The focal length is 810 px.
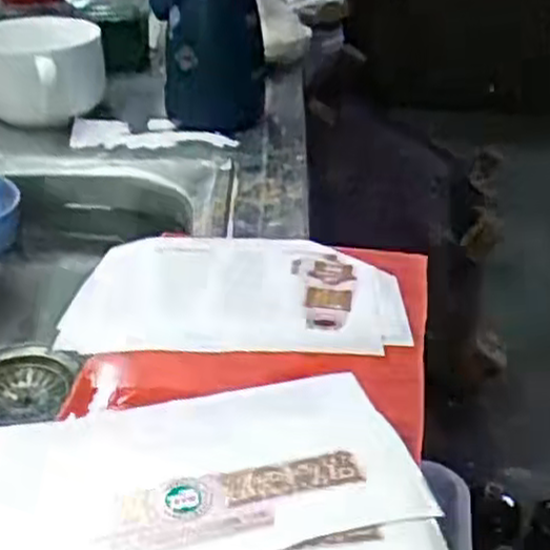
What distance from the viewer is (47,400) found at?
0.665 meters

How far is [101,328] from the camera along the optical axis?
0.559 m

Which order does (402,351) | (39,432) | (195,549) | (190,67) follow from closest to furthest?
(195,549) → (39,432) → (402,351) → (190,67)

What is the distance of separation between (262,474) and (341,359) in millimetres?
132

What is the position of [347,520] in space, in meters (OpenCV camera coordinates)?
(0.037, 0.123, 0.401)

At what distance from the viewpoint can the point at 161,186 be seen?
32.16 inches

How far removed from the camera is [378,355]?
0.538 metres

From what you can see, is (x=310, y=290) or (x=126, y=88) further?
(x=126, y=88)

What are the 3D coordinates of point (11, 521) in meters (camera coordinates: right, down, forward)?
(-0.132, 0.123, 0.397)

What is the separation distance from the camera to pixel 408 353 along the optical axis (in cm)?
53.7

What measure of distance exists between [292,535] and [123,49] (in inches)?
35.87

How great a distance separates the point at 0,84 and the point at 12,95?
0.016 meters

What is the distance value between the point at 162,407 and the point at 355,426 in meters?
0.115

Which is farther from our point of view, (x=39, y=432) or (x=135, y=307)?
(x=135, y=307)

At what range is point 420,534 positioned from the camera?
0.395 metres

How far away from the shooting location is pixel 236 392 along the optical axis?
49.4 cm

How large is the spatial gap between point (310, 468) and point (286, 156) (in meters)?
0.470

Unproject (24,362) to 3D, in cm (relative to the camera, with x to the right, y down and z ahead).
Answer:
(-21.3, 7.4, 68.6)

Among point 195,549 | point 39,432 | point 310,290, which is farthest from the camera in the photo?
point 310,290

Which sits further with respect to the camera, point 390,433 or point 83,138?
point 83,138

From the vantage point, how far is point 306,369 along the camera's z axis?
523 mm

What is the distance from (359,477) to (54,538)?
16.0 cm

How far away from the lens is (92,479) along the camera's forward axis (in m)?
0.426
